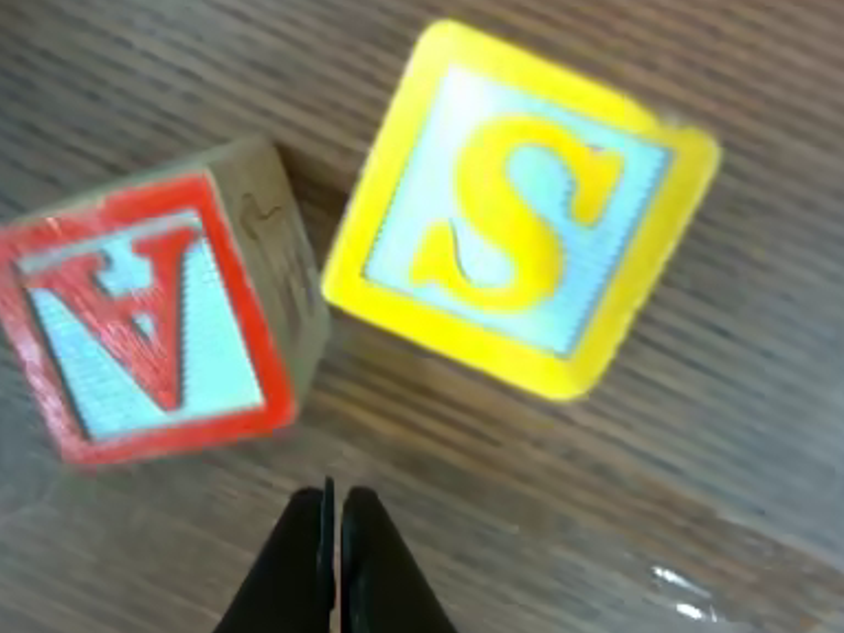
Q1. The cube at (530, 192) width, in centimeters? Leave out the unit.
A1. 3

